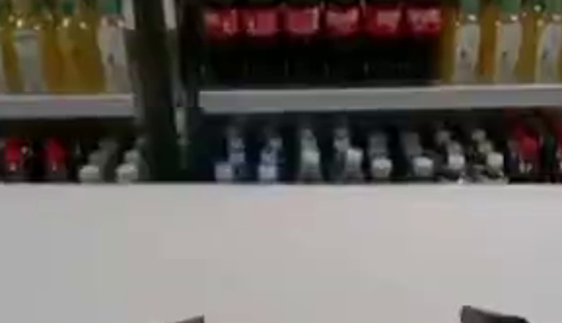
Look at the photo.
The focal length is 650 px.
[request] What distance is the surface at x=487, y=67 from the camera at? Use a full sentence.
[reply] The surface at x=487, y=67 has a depth from the camera of 1134 millimeters.
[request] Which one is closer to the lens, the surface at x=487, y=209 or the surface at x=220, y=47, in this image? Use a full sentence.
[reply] Of the surface at x=487, y=209 and the surface at x=220, y=47, the shallower in depth is the surface at x=487, y=209.
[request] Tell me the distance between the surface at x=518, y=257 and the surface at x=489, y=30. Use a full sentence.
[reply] The straight-line distance between the surface at x=518, y=257 and the surface at x=489, y=30 is 681 millimeters.
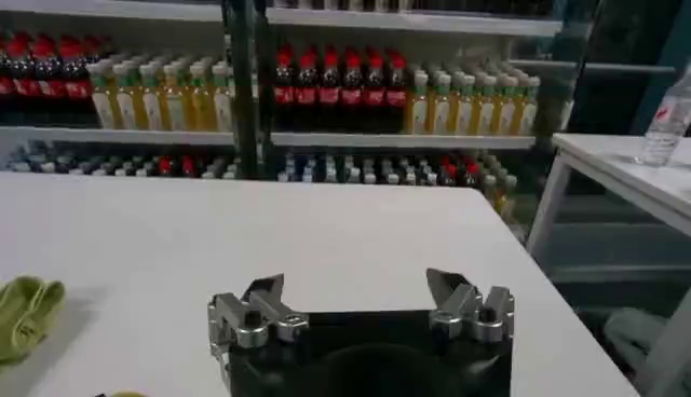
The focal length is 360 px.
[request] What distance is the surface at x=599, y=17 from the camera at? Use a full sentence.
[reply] The surface at x=599, y=17 has a depth from the camera of 946 millimeters.
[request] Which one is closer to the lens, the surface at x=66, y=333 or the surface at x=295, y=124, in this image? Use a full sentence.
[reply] Of the surface at x=66, y=333 and the surface at x=295, y=124, the shallower in depth is the surface at x=66, y=333.
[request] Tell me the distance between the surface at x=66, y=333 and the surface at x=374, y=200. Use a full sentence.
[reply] The straight-line distance between the surface at x=66, y=333 and the surface at x=374, y=200 is 440 millimeters.
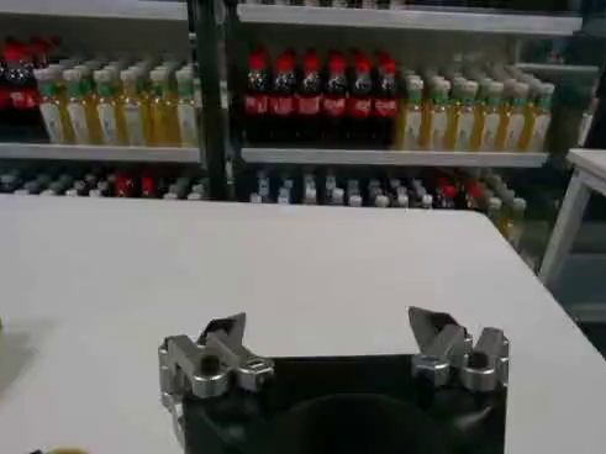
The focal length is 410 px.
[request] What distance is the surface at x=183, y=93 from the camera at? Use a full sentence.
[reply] The surface at x=183, y=93 has a depth from the camera of 1108 millimeters.
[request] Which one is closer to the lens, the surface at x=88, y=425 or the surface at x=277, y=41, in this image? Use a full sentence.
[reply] Of the surface at x=88, y=425 and the surface at x=277, y=41, the shallower in depth is the surface at x=88, y=425.
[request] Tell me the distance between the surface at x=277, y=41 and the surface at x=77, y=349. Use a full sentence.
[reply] The straight-line distance between the surface at x=277, y=41 and the surface at x=77, y=349 is 1137 millimeters.
